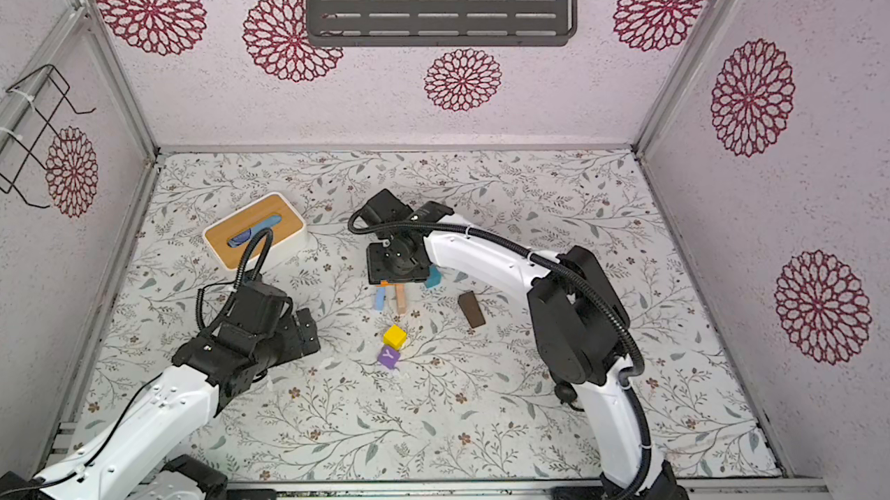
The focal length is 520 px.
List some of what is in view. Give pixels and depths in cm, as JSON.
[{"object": "yellow wooden cube", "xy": [395, 338], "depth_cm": 92.1}, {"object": "purple letter Y cube", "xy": [388, 356], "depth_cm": 90.3}]
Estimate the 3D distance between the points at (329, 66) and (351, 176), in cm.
24.8
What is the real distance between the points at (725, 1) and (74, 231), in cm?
129.5
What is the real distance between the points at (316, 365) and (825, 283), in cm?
81.0
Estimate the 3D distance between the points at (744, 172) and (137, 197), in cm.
125.8
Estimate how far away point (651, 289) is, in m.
1.00
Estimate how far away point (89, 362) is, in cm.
92.9
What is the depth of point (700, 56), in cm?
105.8
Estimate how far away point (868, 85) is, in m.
0.72
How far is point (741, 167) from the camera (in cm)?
96.6
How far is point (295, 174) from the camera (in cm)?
119.4
